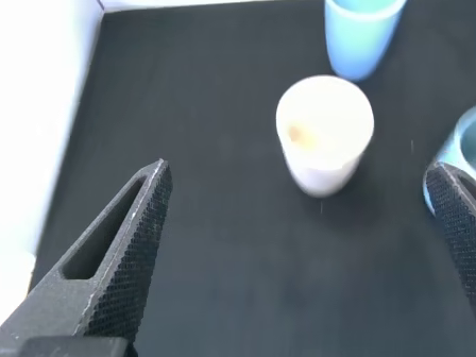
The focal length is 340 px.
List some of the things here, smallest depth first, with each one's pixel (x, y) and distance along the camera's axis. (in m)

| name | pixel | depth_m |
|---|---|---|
| white cup | [325, 124] | 0.324 |
| light blue cup | [359, 33] | 0.338 |

